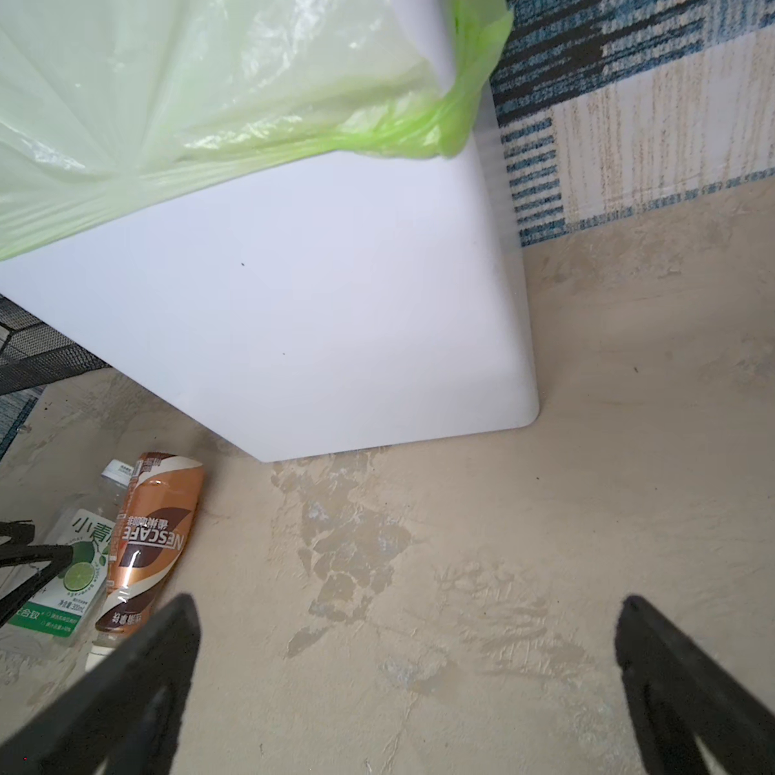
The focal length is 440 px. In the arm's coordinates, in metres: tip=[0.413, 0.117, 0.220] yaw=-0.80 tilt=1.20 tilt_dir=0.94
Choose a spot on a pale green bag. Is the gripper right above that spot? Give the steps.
Pale green bag: at (13, 122)
Spot straight below the gripper: (549, 716)
Offset right in the image ≈ -0.119 m
Offset up in the image ≈ 0.153 m
Image right, in the arm's axes = (cos(yaw), sin(yaw)) = (cos(-0.80), sin(-0.80)) = (0.697, -0.717)
Image up, in the arm's axes = (-sin(yaw), cos(yaw)) = (0.717, 0.697)
Move = offset right · image right + offset up · image up = -0.119 · (0.697, -0.717) + 0.153 · (0.717, 0.697) = (0.027, 0.192) m
Goal = tip + move = (0.413, 0.117) + (0.027, 0.192) = (0.440, 0.309) m
Length of the move = √(0.027² + 0.192²) = 0.194 m
Lined up (within 0.02 m)? 0.194 ≥ 0.02, so no
